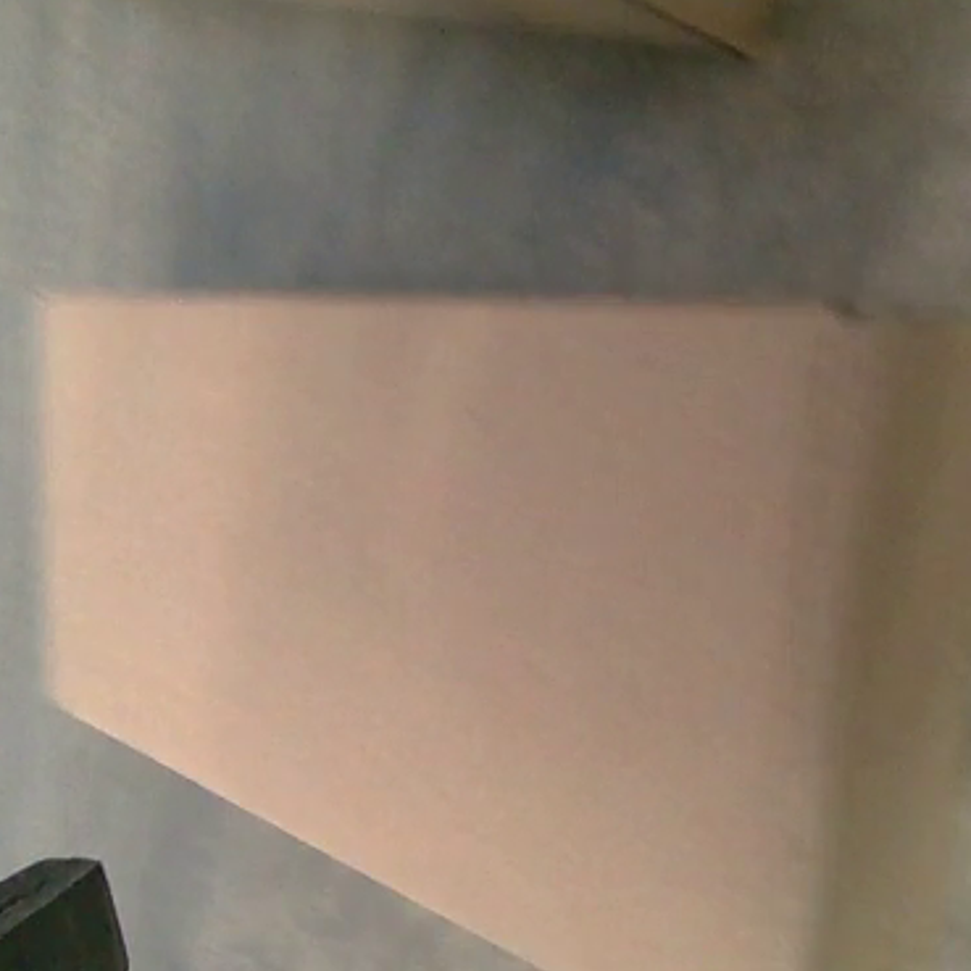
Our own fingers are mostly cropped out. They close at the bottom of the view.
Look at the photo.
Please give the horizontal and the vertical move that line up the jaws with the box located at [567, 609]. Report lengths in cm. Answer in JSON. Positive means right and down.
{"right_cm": -0.3, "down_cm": -1.0}

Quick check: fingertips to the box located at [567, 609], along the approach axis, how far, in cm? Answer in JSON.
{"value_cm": 4.4}

